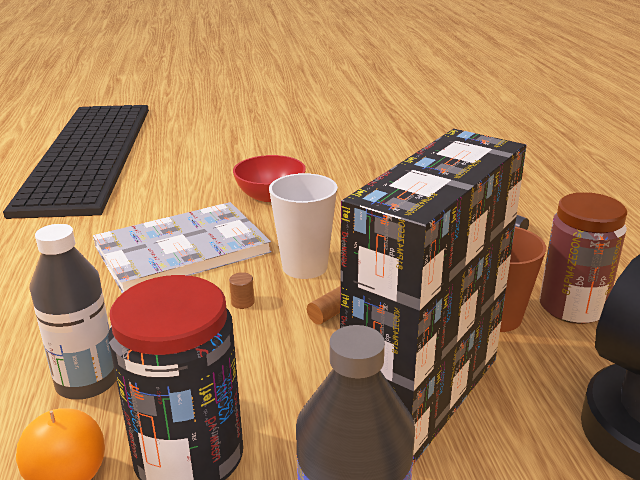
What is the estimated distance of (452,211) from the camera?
0.482 m

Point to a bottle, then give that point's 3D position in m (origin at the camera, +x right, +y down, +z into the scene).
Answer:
[71,316], at (-0.211, 0.065, 0.596)

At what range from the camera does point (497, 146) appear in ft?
1.865

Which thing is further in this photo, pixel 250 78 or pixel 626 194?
pixel 250 78

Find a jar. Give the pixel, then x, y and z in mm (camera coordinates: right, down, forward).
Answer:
[177,378], at (-98, 95, 481)

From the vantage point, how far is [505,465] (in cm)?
56.7

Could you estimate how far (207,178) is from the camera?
1064 millimetres

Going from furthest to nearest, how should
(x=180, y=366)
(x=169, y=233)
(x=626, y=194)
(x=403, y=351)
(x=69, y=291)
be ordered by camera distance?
(x=626, y=194) → (x=169, y=233) → (x=69, y=291) → (x=403, y=351) → (x=180, y=366)

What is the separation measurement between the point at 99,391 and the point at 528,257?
0.443 metres

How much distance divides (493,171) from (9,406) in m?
0.469

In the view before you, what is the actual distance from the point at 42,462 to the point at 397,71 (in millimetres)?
1233

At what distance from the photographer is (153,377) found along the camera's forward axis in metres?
0.479

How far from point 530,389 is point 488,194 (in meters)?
0.217

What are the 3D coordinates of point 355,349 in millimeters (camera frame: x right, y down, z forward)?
(19, 59, 375)

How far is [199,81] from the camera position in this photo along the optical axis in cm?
150.5

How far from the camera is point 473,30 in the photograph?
189.6 cm

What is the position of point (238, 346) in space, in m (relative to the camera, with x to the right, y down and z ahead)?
(-0.082, 0.107, 0.705)

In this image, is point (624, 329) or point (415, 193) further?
point (624, 329)

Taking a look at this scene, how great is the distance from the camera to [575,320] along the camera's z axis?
28.54 inches
